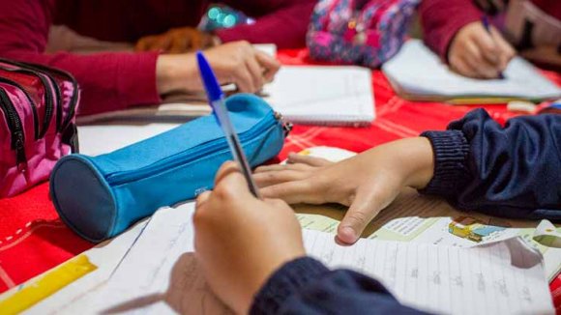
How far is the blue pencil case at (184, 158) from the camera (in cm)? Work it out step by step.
Endpoints: (55, 210), (288, 125)
Real size ~ 25.5 cm
Apparent size = sqrt((288 - 55)**2 + (210 - 125)**2) = 248 px
Focal length ~ 540 px
Distance from the camera = focal length * real size / apparent size = 540 * 25.5 / 248 = 55.5 cm
